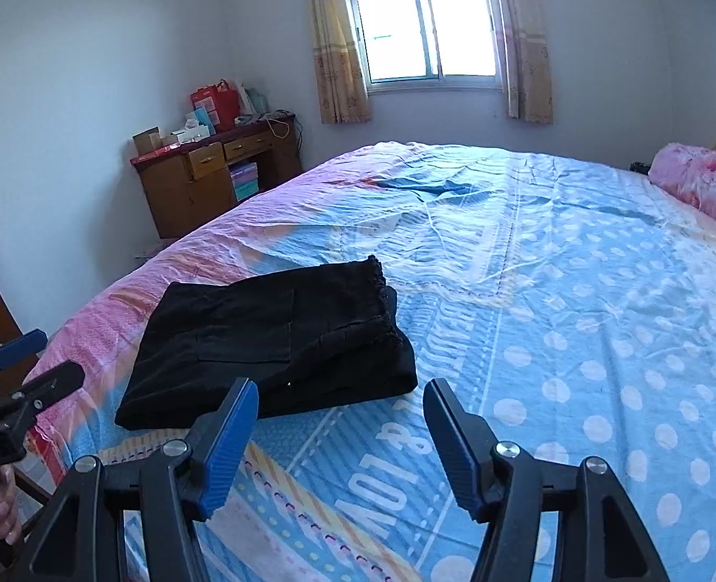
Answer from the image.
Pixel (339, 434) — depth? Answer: ~254 mm
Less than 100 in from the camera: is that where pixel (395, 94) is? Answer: yep
